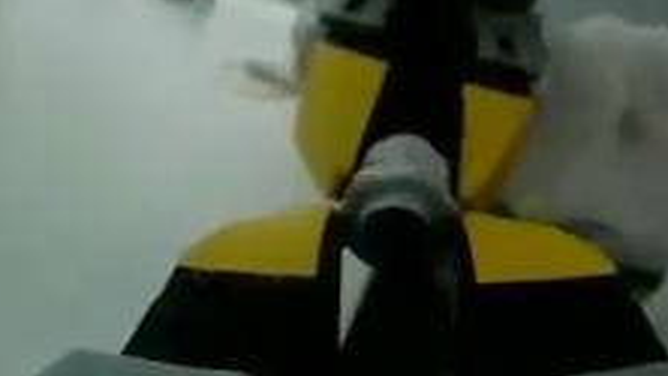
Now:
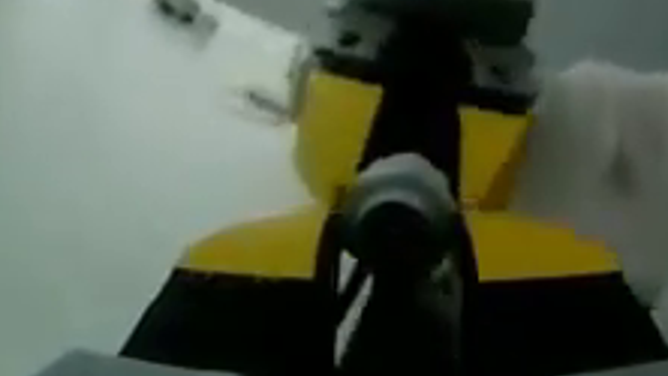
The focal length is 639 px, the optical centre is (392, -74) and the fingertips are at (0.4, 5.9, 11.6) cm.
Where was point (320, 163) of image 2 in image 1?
[322, 140]
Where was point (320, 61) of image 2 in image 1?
[325, 30]
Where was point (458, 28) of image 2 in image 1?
out of view
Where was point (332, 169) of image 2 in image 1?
[334, 150]
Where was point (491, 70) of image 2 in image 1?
[498, 42]
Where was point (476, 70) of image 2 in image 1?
[482, 43]
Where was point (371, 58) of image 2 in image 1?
[378, 24]
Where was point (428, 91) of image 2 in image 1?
[434, 62]
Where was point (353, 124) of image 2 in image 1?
[357, 100]
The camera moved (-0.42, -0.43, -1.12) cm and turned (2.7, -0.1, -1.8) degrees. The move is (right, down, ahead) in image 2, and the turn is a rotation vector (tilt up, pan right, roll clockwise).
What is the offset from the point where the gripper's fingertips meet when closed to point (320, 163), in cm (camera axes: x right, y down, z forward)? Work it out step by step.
Same point in image 1: (322, 140)
Lens distortion: small
Without the rotation = (322, 140) rotated by (-2.7, 0.1, 1.8) degrees = (315, 172)
Disparity in y = 172 - 163 = 9 px, too small to triangulate
Depth ~ 15.3 cm
Right of the camera ~ -1.8 cm
Down from the camera ~ 6.0 cm
Offset = (right, down, depth) - fingertips = (-1.8, 6.0, 15.3) - (0.4, 5.9, 11.6) = (-2.2, 0.1, 3.7) cm
Between the fingers? no
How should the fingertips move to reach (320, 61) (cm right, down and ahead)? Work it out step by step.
Same point in image 1: (325, 30)
Lens distortion: small
Without the rotation = (325, 30) rotated by (-2.7, 0.1, 1.8) degrees = (322, 59)
Disparity in x = 322 - 320 = 2 px, too small to triangulate
Depth ~ 20.0 cm
Right of the camera = (x - centre x) * depth / focal length = (320 - 392) * 20.0 / 639 = -2.3 cm
Down from the camera = (y - centre y) * depth / focal length = (61 - (-74)) * 20.0 / 639 = 4.2 cm
Offset = (right, down, depth) - fingertips = (-2.3, 4.2, 20.0) - (0.4, 5.9, 11.6) = (-2.7, -1.7, 8.4) cm
Between the fingers? no
